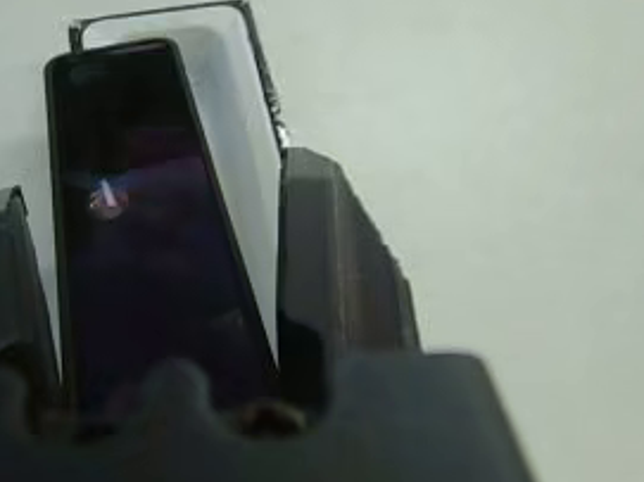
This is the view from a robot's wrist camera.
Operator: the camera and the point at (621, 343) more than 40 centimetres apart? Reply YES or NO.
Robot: NO
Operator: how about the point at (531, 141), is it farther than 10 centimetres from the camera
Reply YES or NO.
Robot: YES
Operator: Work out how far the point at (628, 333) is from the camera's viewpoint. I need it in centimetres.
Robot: That's 19.3 centimetres.
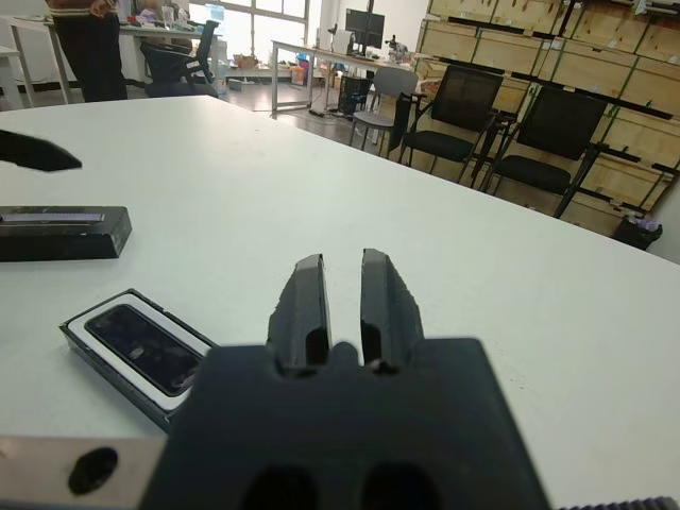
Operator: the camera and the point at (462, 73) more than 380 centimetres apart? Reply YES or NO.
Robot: NO
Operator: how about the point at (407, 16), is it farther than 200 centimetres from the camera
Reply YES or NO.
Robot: YES
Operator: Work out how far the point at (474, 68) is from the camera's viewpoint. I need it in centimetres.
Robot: That's 213.8 centimetres.
